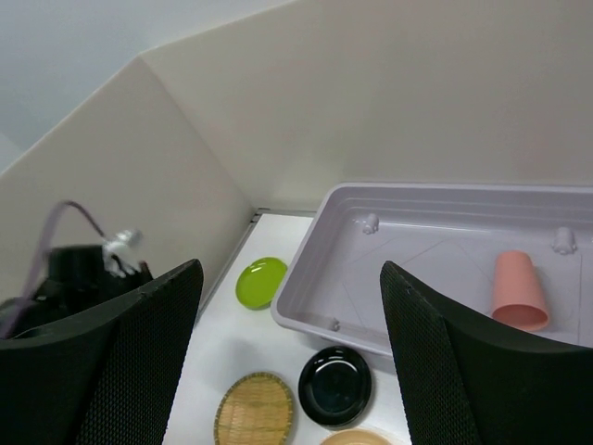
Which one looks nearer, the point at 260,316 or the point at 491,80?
the point at 491,80

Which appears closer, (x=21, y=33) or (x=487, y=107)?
(x=487, y=107)

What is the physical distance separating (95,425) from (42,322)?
1.547 ft

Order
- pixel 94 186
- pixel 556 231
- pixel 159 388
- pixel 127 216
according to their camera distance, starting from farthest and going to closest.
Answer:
pixel 127 216 → pixel 94 186 → pixel 556 231 → pixel 159 388

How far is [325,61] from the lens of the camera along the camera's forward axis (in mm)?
670

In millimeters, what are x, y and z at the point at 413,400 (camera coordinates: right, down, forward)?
(31, 51, 103)

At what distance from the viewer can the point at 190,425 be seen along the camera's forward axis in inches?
30.89

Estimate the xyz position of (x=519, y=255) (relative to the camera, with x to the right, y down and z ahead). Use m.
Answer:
(0.400, 0.066, 0.672)

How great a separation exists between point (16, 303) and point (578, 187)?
2.965 feet

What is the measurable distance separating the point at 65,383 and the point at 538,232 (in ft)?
2.797

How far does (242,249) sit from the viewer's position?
1.092 metres

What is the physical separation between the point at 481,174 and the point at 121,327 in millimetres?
771

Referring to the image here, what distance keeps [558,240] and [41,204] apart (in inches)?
40.22

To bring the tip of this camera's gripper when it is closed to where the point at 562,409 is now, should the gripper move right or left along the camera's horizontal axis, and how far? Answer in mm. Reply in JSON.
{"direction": "right", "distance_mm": 40}

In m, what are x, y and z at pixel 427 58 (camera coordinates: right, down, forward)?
(0.201, -0.263, 0.590)

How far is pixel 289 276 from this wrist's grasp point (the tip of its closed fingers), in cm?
65.8

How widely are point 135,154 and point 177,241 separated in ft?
0.829

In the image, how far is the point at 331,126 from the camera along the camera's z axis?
795 mm

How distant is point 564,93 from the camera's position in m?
0.545

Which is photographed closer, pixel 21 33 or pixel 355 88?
pixel 355 88

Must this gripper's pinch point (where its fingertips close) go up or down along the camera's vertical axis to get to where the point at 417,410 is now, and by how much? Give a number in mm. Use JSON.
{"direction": "down", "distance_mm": 33}

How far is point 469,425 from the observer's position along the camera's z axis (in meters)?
0.072

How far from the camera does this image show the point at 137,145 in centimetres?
87.1

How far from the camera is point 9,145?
1.442 m

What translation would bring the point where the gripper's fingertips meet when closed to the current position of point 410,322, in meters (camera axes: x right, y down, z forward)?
(0.037, 0.011, -0.042)

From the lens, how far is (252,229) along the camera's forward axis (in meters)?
1.153

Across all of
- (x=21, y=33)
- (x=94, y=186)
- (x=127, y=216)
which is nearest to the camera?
(x=94, y=186)
